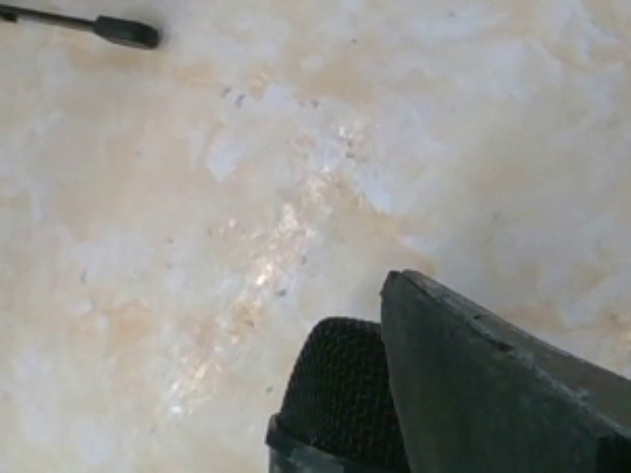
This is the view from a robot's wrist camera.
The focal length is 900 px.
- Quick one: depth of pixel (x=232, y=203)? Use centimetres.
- Roughly 30.2 centimetres.
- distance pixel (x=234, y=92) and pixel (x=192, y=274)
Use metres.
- My estimate is 0.063 metres.
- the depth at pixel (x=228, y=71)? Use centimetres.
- It's roughly 31.0 centimetres from the lens.
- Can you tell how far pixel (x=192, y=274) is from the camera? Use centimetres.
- It's 30.5 centimetres away.
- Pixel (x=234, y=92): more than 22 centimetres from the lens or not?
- Yes
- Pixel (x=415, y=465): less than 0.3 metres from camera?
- Yes
